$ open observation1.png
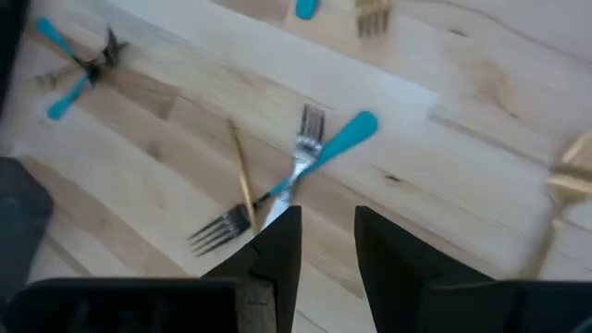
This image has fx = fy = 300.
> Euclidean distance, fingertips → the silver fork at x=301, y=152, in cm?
16.0 centimeters
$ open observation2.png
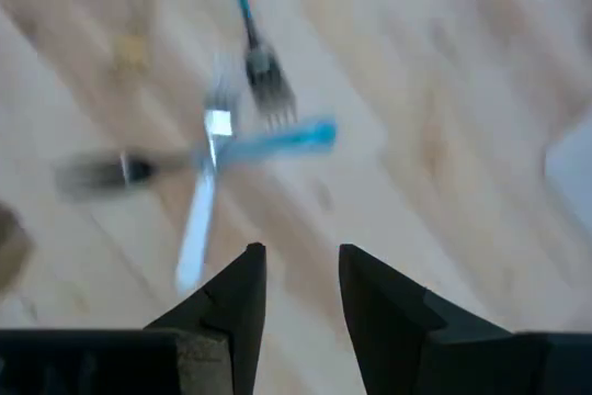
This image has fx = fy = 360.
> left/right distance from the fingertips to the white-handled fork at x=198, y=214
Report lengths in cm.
6.6 centimeters to the left
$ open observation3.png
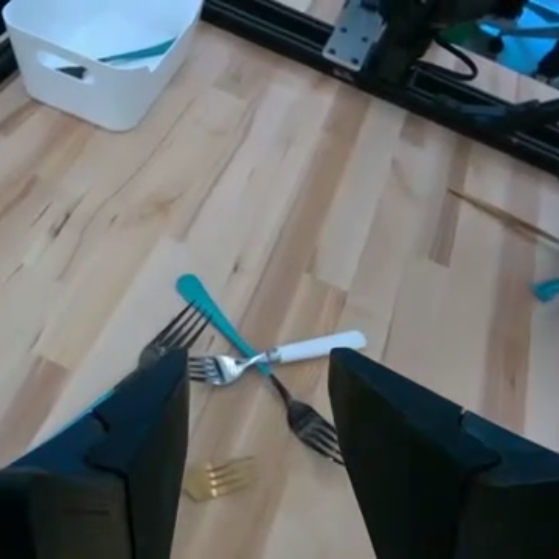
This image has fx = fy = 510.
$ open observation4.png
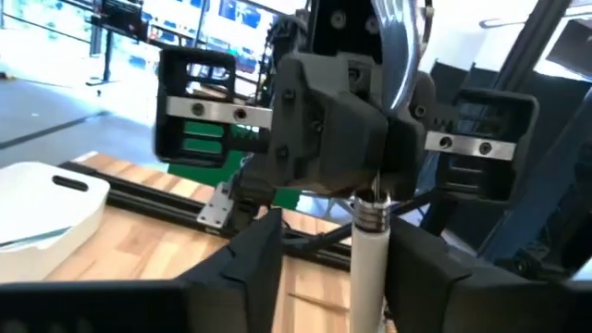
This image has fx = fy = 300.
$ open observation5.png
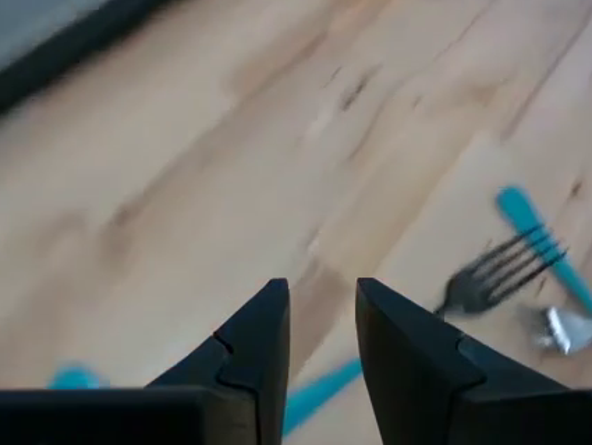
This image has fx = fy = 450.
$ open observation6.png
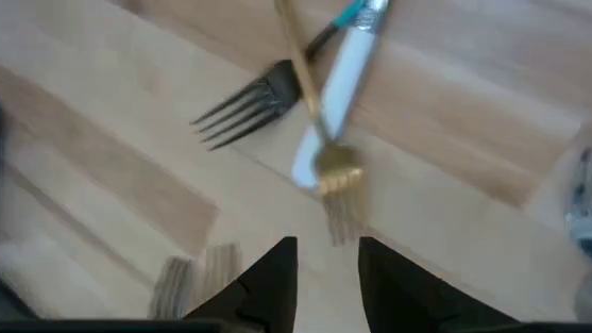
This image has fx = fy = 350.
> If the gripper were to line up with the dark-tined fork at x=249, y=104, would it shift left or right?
Left
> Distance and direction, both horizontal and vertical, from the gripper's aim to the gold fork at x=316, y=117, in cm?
0.1 centimeters to the left; 2.9 centimeters up
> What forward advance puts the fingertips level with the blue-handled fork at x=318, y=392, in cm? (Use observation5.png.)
8.3 centimeters
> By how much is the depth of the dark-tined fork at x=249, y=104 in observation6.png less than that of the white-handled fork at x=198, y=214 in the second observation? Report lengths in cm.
6.5 centimeters
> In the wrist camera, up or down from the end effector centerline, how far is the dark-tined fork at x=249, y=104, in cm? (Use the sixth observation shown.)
3.3 centimeters up
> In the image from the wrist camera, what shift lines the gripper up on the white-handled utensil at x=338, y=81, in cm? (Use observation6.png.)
0.9 centimeters to the right; 4.7 centimeters up
